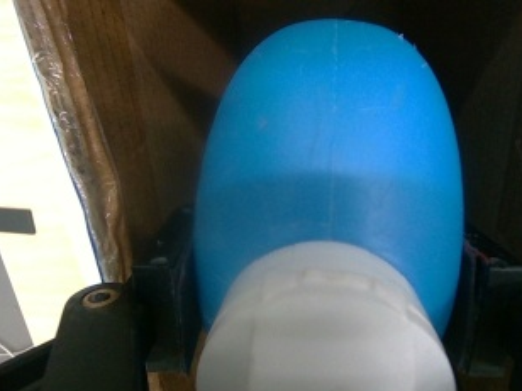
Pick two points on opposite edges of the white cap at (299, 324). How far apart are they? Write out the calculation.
Real size ≈ 3.4 cm
Opposite edges: (214, 324), (429, 324)
Apparent size = 429 - 214 = 215 px
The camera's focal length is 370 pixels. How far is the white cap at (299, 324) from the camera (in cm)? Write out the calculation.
Depth = focal length · real size / apparent size = 370 · 3.4 / 215 = 5.9 cm
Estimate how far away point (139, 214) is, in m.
0.092
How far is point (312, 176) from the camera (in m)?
0.071
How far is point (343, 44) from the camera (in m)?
0.078
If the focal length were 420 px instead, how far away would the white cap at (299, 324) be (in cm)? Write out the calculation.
Depth = focal length · real size / apparent size = 420 · 3.4 / 215 = 6.6 cm
